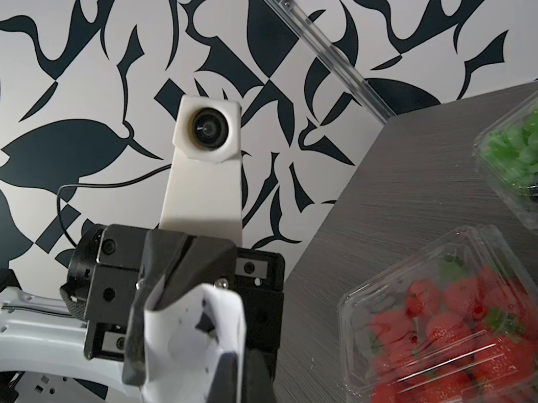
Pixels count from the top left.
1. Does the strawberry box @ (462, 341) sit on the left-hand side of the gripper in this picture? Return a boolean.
False
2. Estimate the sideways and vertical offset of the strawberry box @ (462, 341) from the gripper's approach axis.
0.20 metres right and 0.18 metres down.
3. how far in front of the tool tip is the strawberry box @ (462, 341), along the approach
~0.15 metres.
